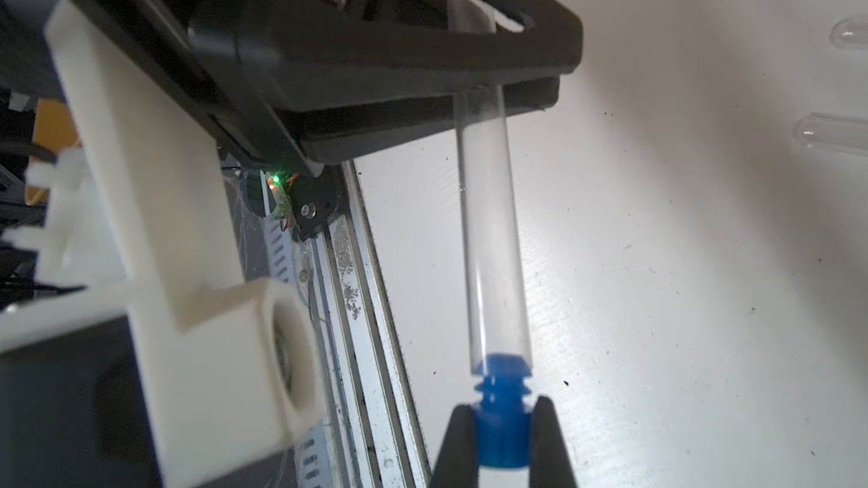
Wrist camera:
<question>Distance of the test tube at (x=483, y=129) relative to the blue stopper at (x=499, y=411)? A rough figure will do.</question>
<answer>Roughly 64 mm in a straight line.</answer>
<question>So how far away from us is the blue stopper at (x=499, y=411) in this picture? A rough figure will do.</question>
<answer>Roughly 88 mm from the viewpoint.</answer>
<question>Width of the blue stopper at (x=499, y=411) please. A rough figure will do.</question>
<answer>Best guess: 12 mm.</answer>
